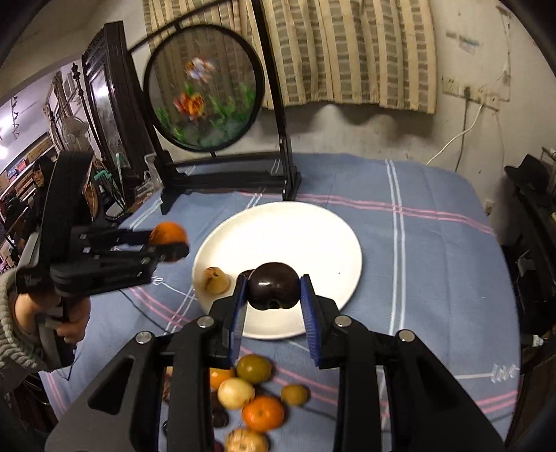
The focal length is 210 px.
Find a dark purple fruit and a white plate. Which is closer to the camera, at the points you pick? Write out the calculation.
Dark purple fruit: at (275, 288), depth ≈ 11.1 cm
White plate: at (308, 237), depth ≈ 35.9 cm
Depths: 11.1 < 35.9
Closer: dark purple fruit
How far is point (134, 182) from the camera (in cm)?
141.4
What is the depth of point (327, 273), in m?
0.303
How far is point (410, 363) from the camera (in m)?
0.049
